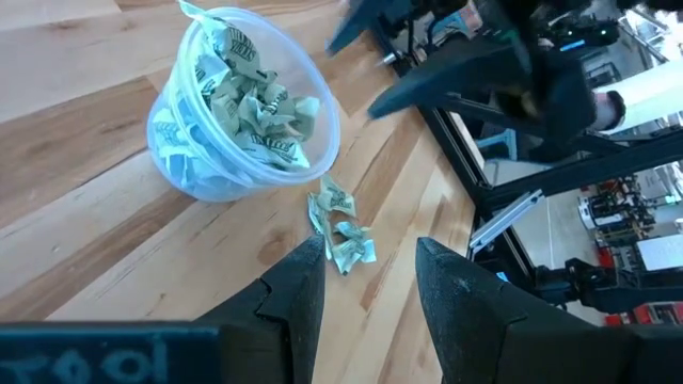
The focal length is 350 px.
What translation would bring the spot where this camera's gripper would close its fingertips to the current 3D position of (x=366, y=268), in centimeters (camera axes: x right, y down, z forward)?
(1.3, 5.3, 23.8)

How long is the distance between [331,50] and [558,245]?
3.863 m

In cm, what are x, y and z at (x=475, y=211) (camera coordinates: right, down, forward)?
(23.6, 2.8, 61.9)

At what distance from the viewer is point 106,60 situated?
0.220m

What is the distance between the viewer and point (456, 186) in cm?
58.8

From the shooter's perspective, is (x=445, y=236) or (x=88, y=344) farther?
(x=445, y=236)

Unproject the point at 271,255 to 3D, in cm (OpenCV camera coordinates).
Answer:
(-5.6, 4.6, 26.8)

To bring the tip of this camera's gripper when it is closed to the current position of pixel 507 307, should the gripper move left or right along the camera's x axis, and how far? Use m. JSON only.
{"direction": "right", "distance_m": 0.021}

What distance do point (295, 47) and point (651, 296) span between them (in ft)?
2.171

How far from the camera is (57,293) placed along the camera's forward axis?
167 millimetres

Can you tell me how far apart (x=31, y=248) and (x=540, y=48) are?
270mm

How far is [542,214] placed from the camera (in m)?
3.316

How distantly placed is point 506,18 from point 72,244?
0.808 ft

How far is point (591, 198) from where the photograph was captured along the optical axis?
405.0cm

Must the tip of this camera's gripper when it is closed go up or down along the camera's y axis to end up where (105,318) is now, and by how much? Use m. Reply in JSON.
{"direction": "down", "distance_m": 0.045}

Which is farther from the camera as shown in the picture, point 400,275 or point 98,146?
point 400,275

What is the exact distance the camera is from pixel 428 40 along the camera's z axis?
22.52 inches

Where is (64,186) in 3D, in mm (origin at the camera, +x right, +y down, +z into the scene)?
(-149, -5, 182)

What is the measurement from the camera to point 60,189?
7.12 inches

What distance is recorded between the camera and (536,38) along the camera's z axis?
0.169 metres

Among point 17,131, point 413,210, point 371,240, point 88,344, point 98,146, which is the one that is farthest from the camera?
point 413,210

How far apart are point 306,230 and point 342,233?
0.128 feet

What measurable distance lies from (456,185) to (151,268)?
0.497 m

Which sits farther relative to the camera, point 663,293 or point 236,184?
point 663,293

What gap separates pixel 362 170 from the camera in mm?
397

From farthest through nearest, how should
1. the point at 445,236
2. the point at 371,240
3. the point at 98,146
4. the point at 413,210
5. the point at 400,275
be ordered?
the point at 445,236 → the point at 413,210 → the point at 400,275 → the point at 371,240 → the point at 98,146

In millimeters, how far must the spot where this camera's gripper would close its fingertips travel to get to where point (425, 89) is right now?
107
